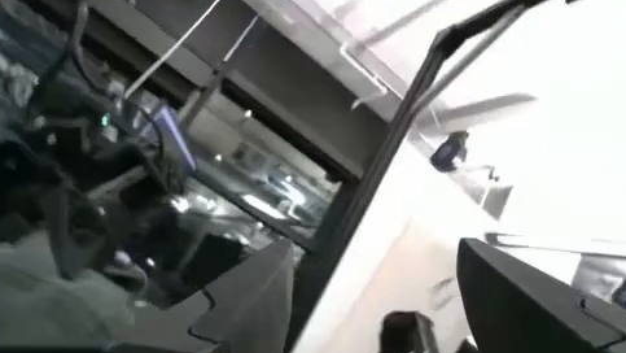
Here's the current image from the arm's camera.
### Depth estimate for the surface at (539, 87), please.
~329.7 centimeters

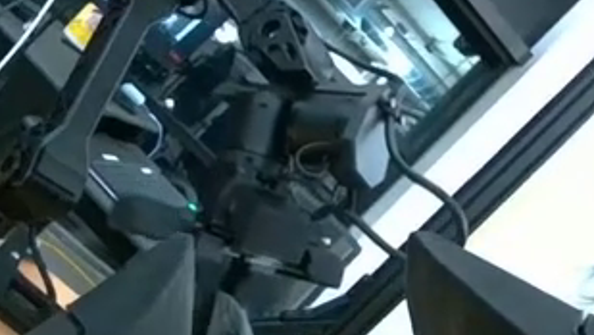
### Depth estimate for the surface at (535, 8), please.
~383.2 centimeters

